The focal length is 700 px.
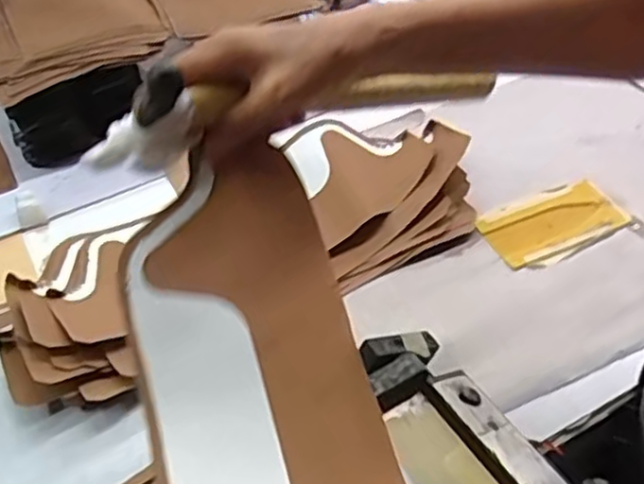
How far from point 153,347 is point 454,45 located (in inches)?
9.69

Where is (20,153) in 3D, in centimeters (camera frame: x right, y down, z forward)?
(-34.2, -10.0, 76.9)

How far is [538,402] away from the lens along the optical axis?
1.893 ft

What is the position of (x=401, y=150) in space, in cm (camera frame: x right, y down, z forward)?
(8.2, -9.5, 73.2)

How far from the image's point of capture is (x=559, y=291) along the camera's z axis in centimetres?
65.7

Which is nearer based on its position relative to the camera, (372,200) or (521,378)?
(521,378)

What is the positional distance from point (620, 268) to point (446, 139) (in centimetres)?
20.1

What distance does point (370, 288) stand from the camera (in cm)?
66.1

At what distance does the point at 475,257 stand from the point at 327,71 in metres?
0.340

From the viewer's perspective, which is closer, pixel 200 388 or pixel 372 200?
pixel 200 388

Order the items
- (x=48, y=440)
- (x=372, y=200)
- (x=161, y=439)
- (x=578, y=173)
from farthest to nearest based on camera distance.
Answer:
(x=578, y=173) > (x=372, y=200) > (x=48, y=440) > (x=161, y=439)

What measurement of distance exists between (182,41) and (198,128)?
424mm

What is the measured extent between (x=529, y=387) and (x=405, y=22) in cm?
32.8

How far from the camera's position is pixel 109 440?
536 mm

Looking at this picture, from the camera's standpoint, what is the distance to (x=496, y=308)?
63.7cm

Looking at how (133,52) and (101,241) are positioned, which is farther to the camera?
(133,52)

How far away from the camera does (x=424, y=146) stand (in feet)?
2.398

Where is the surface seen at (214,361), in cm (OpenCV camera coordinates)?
(-6.2, 6.8, 39.8)

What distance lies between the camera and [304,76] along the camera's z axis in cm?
39.0

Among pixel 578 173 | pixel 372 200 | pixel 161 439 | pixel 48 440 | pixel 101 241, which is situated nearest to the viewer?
pixel 161 439

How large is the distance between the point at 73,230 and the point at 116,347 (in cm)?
21.3

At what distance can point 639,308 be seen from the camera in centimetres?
63.4

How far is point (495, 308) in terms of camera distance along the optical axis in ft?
2.088
